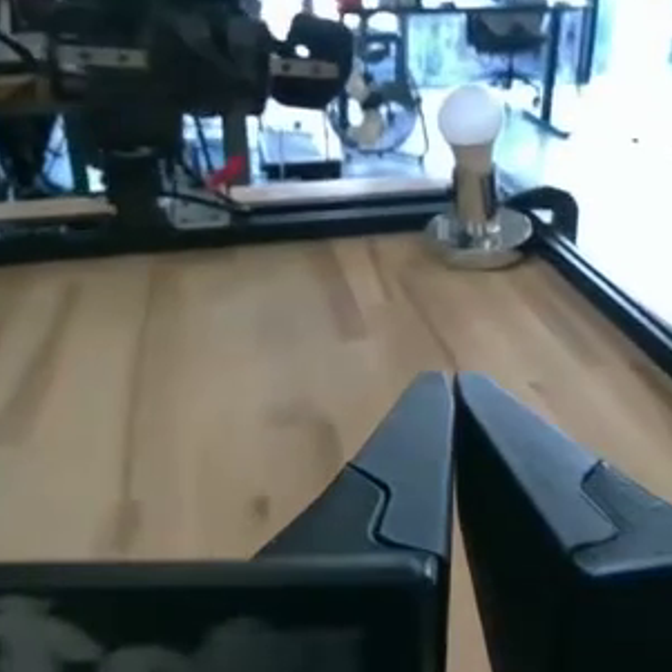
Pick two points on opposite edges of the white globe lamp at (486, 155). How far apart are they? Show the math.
Physical size ≈ 14.8 cm
Endpoints: (476, 266), (492, 95)
Apparent size = √((492 - 476)² + (266 - 95)²) = 172 px
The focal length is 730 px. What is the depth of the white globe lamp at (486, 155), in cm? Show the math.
Depth = focal length × physical size / apparent size = 730 × 14.8 / 172 = 62.8 cm
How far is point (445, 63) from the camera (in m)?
4.58
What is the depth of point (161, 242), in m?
0.68
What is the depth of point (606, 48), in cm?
462.7
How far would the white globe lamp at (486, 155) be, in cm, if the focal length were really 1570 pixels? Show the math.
Depth = focal length × physical size / apparent size = 1570 × 14.8 / 172 = 135.1 cm
